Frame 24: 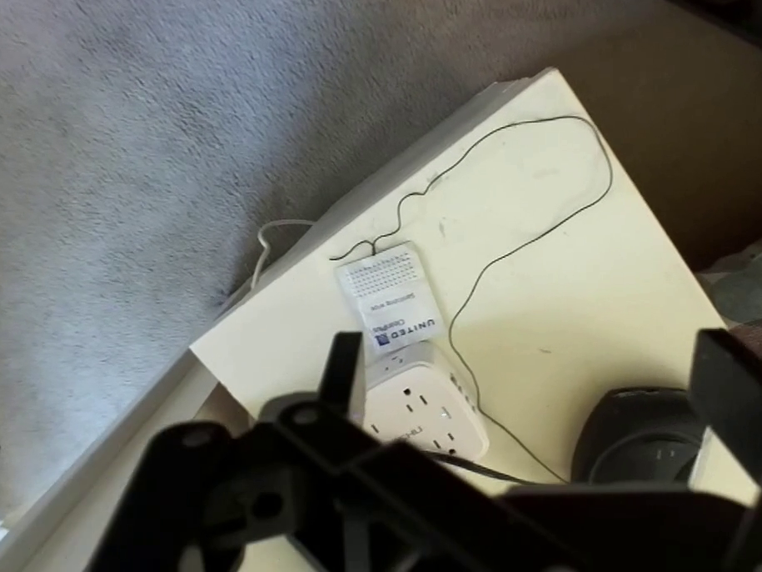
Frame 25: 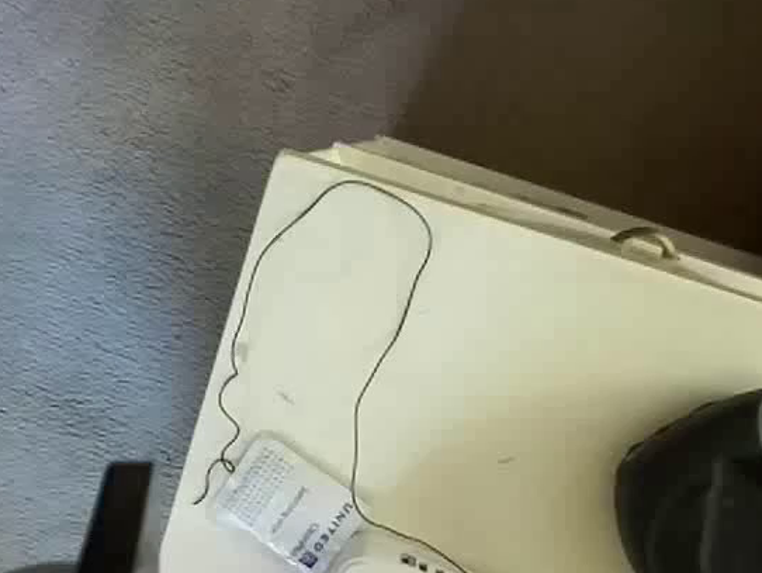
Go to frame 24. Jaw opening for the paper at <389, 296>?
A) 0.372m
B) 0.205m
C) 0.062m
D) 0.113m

C

